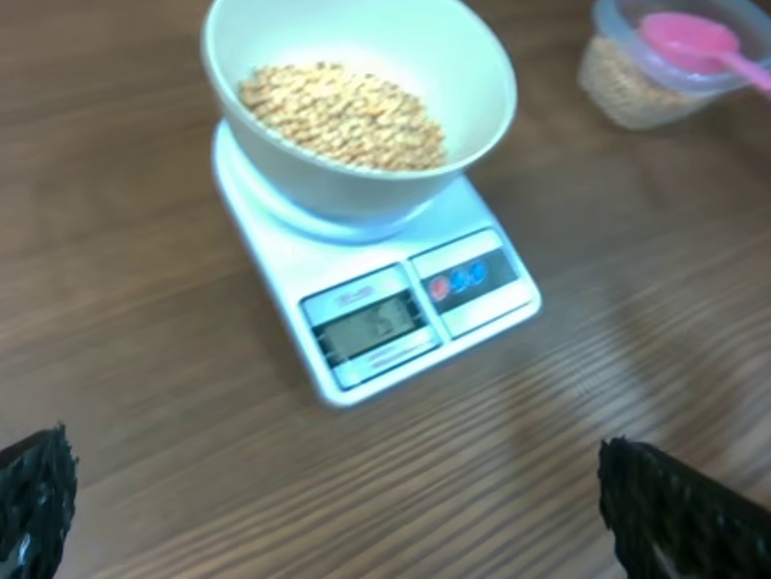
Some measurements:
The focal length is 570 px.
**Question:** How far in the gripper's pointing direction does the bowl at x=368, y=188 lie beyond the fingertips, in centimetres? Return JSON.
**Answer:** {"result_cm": 19}

